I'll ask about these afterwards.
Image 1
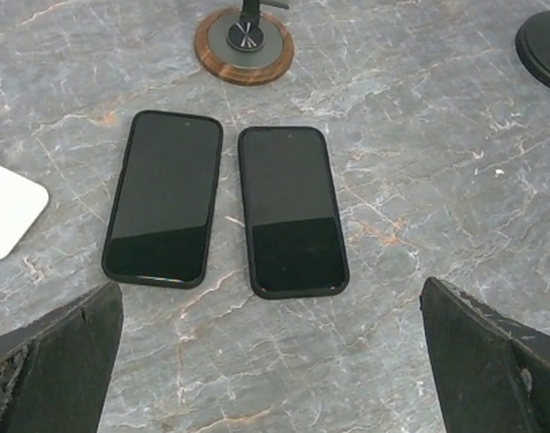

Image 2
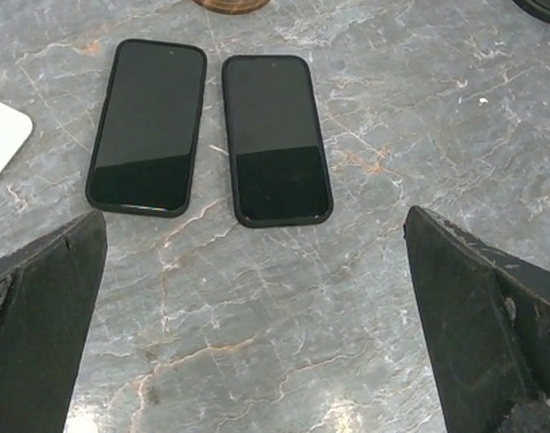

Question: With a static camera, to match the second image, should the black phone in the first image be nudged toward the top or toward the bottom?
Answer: toward the top

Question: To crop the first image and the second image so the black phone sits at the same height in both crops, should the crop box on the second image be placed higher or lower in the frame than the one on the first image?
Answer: higher

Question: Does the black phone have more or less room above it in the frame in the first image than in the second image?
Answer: more

